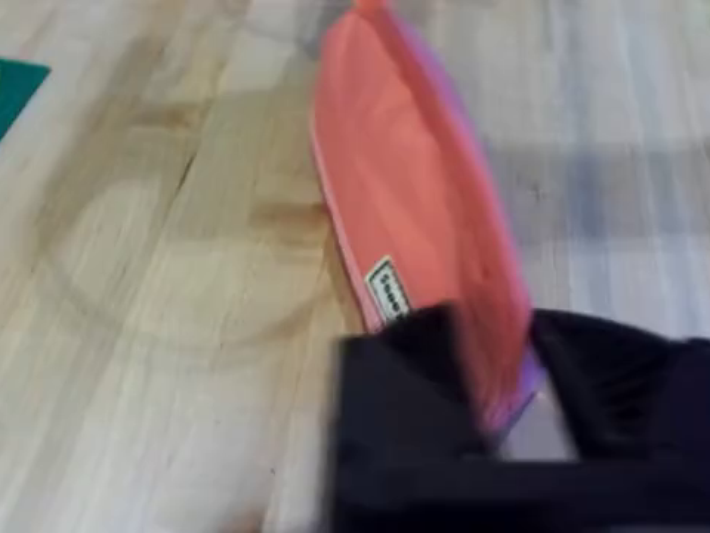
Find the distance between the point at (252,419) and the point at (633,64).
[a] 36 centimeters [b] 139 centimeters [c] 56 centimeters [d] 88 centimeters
a
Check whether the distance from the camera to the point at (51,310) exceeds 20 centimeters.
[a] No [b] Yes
b
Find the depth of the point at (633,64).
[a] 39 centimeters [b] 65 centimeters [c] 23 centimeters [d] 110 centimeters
a
